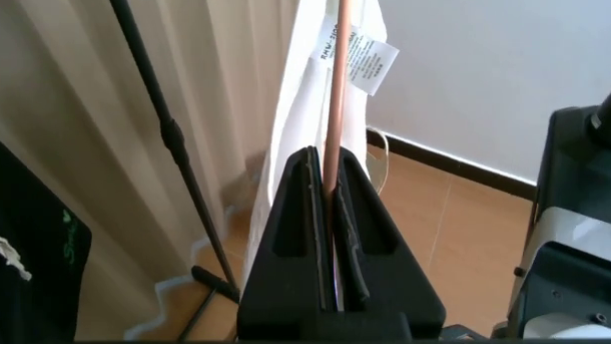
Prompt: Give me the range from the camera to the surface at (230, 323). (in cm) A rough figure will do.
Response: 110

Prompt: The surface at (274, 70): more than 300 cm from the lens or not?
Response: No

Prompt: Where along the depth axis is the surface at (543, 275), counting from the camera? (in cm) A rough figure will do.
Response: 35

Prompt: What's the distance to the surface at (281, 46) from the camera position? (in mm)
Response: 1206

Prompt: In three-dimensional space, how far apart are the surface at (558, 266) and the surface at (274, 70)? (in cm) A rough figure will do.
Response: 107

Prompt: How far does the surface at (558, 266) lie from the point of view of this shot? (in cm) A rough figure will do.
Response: 35

